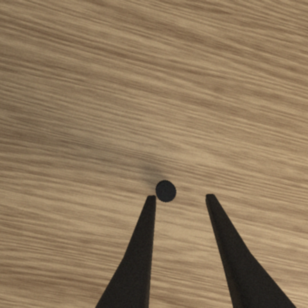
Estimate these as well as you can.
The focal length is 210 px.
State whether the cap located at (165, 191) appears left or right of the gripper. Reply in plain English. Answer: Left!
